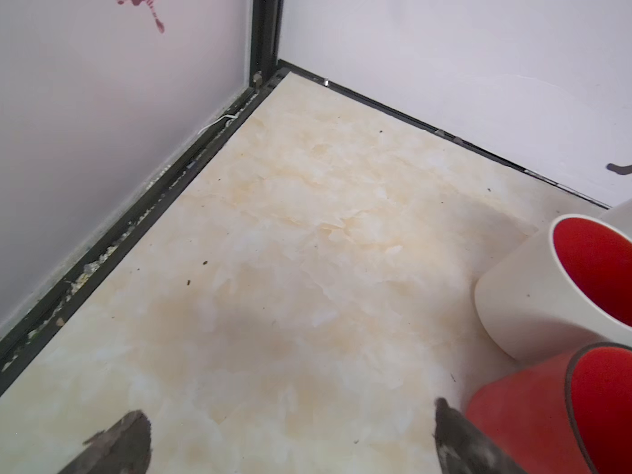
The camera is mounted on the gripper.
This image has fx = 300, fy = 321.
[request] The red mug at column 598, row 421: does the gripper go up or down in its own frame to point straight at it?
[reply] Down.
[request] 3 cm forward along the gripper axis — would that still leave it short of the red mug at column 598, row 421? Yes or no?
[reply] Yes.
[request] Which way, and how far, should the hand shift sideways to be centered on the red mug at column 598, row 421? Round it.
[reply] 19 cm to the right.
